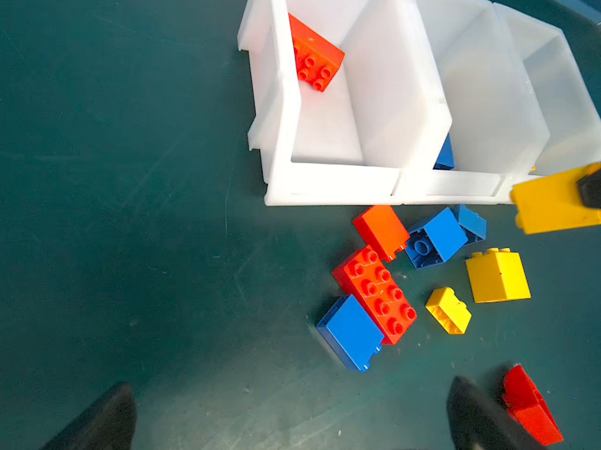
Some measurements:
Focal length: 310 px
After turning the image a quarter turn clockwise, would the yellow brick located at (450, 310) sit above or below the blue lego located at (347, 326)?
below

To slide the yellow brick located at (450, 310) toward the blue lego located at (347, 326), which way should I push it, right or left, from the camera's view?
left

